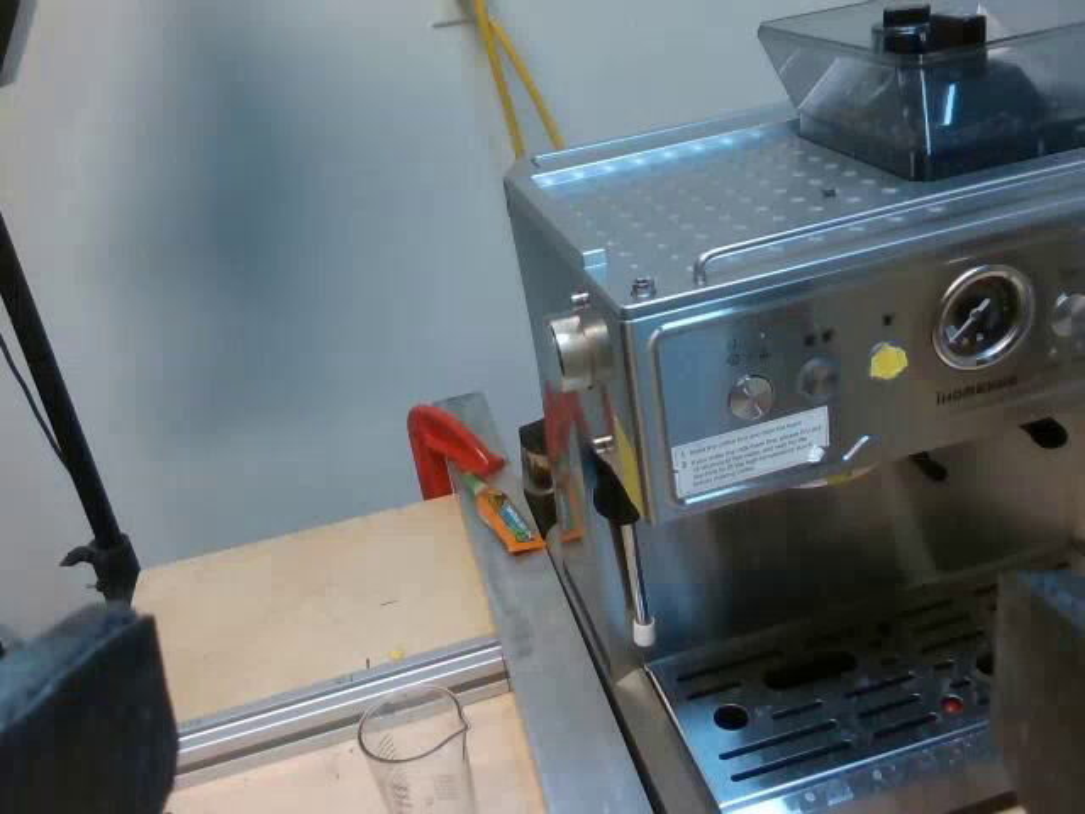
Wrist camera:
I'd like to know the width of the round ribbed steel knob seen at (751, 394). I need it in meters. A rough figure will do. 0.02 meters
